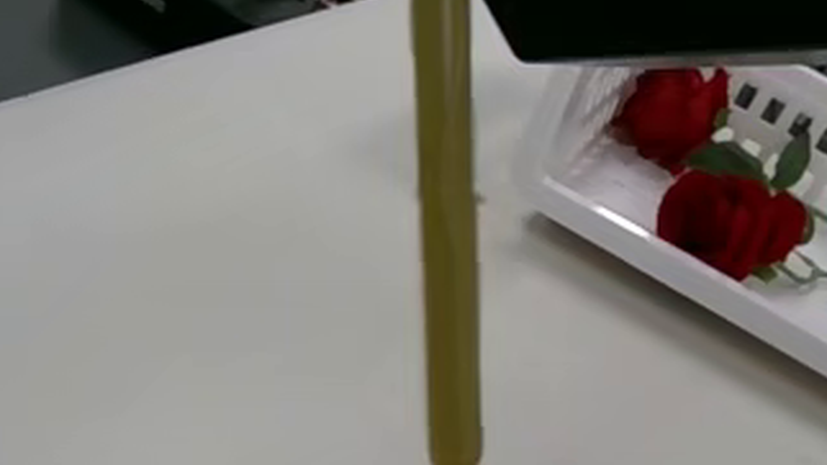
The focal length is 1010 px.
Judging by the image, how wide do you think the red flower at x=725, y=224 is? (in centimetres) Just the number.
6.1
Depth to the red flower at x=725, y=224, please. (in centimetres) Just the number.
63.7
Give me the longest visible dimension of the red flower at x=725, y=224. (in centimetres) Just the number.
8.8
